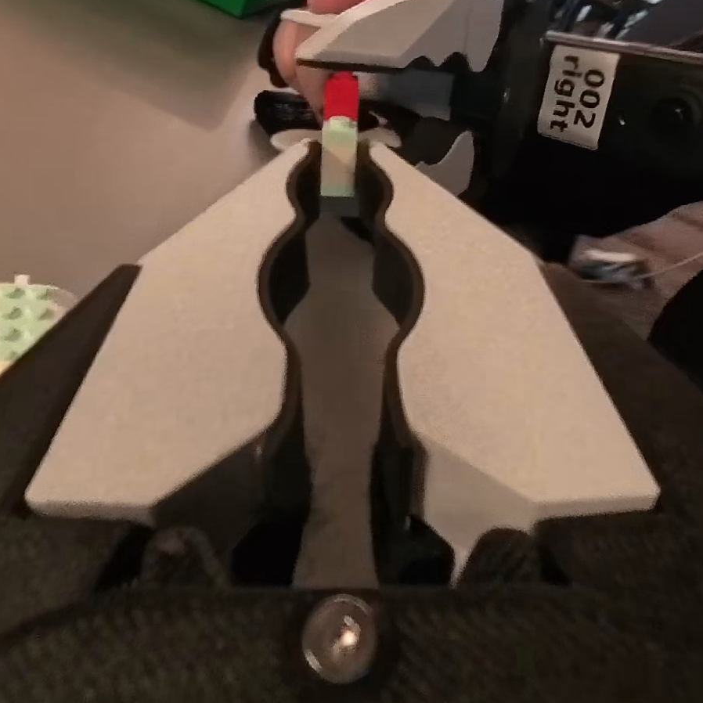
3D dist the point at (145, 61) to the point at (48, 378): 35 cm
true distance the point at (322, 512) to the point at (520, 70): 17 cm
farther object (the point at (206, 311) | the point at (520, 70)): the point at (520, 70)
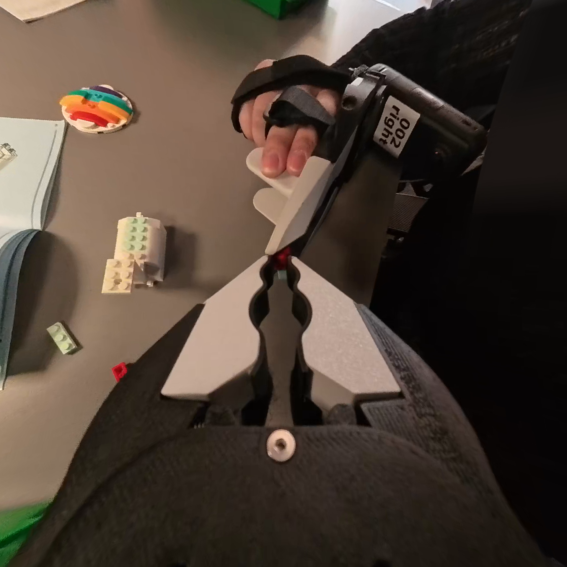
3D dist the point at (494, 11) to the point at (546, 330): 30 cm
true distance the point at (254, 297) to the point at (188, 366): 4 cm
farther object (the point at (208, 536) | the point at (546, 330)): the point at (546, 330)
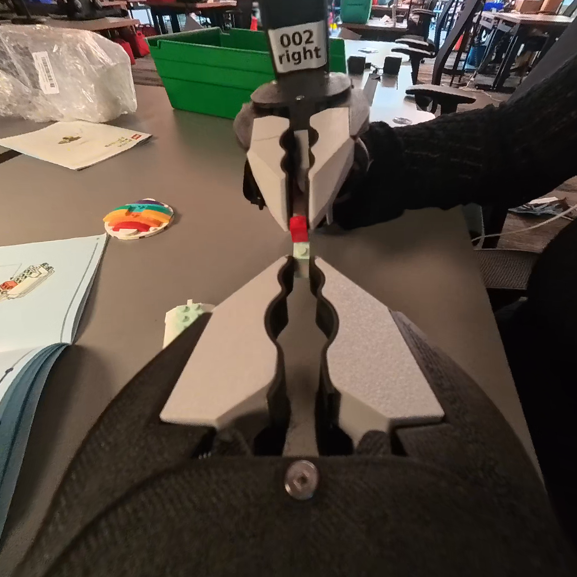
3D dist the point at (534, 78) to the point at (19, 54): 119 cm
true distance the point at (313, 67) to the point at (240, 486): 26 cm
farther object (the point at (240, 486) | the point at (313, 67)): the point at (313, 67)
